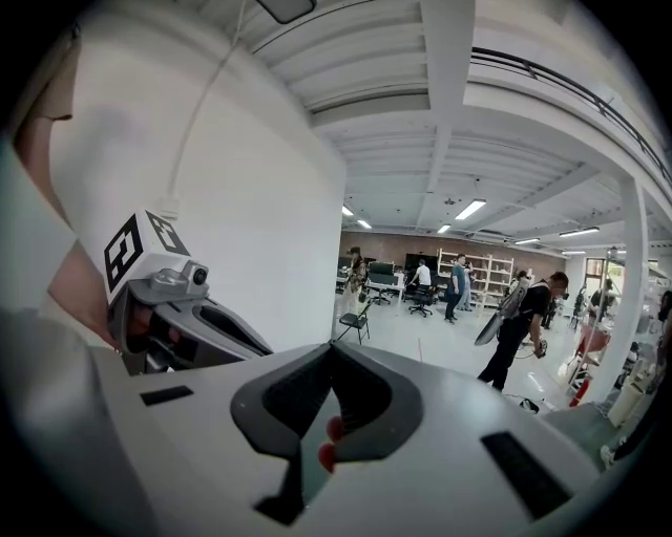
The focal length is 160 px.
* **the point at (302,134) depth value (cm):** 123
* **the point at (427,227) camera range (cm):** 483
* **camera range to the point at (377,296) (cm):** 511
* **depth of the point at (295,136) (cm):** 115
* **Euclidean distance the point at (377,296) to the point at (466,308) (cm):** 310
* **distance from the point at (438,135) to the point at (301,361) (cm):** 209
* **the point at (427,227) ↔ the point at (302,134) distance (cm):** 493
* **distance from camera to the point at (466,308) (cm):** 430
